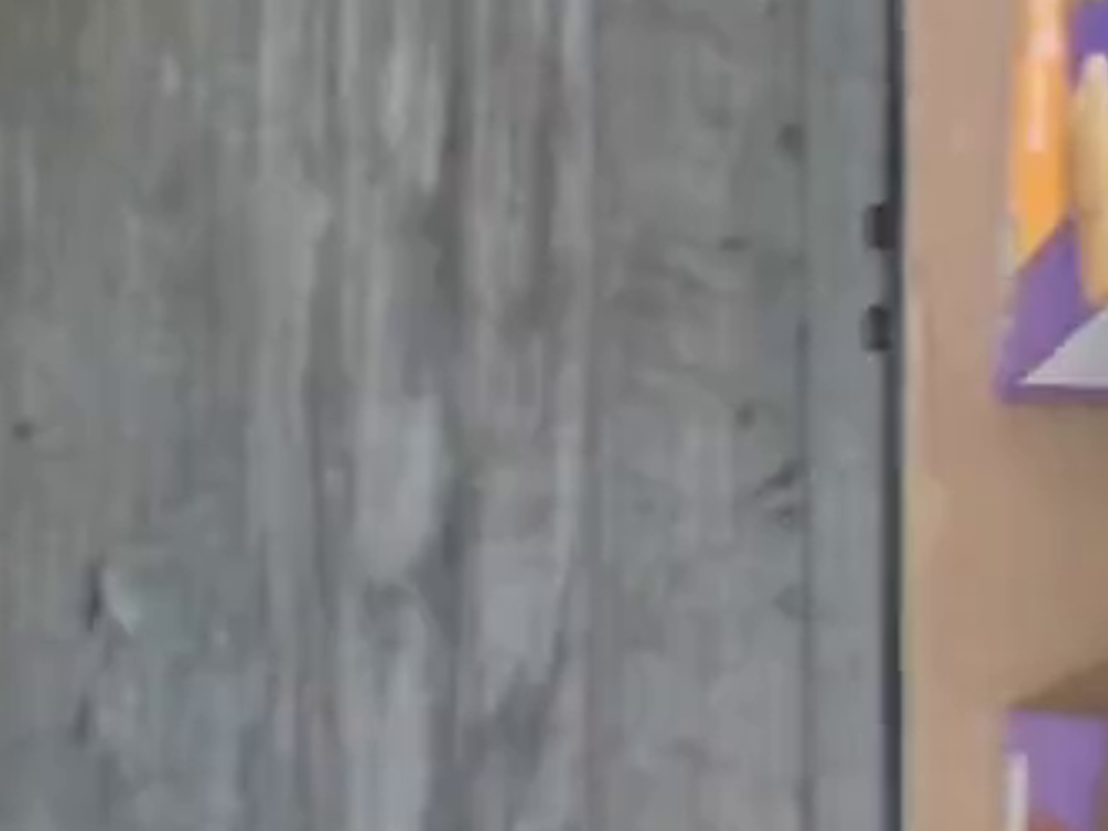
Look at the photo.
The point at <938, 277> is zero centimetres above the shelf.
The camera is thirty-seven centimetres above the shelf.
